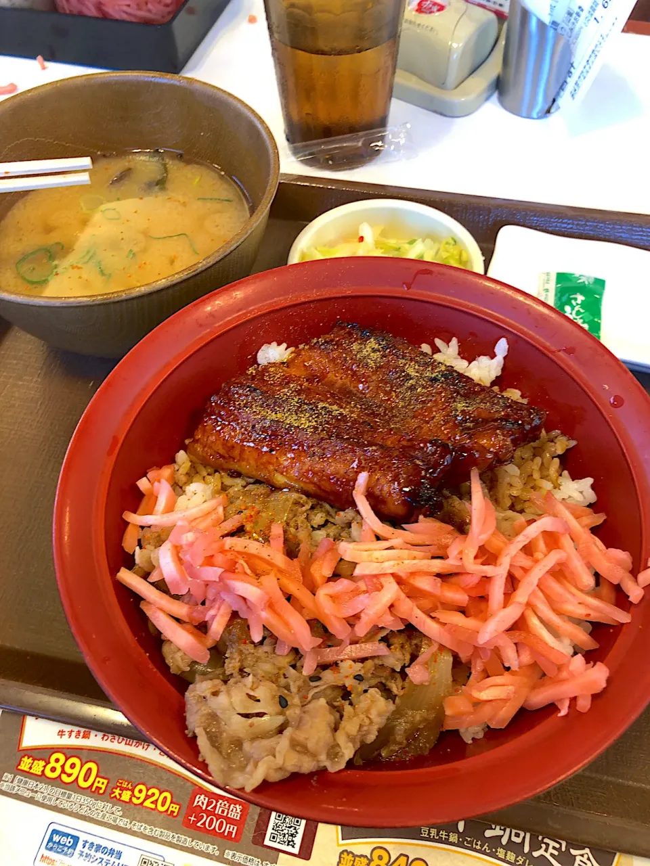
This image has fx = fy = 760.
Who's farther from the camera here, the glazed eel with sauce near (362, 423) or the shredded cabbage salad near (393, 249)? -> I'd go with the shredded cabbage salad.
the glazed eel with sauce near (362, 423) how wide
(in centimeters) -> Looks like 6.0cm.
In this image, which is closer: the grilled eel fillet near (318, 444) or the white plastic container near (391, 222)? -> the grilled eel fillet
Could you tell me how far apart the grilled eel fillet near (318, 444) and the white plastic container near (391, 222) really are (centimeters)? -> 14.1cm
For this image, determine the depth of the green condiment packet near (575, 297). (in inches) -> Depth: 12.7in.
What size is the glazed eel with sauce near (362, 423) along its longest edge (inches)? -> About 4.5in.
